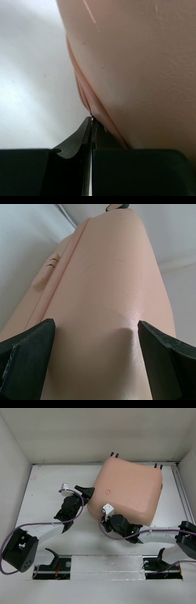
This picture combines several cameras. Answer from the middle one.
| lateral correction for the rounded shell at pixel (106, 287) (meters; count right as positive) | +0.009 |
| TCP to the rounded shell at pixel (106, 287) along tool axis (meters) | 0.034 |
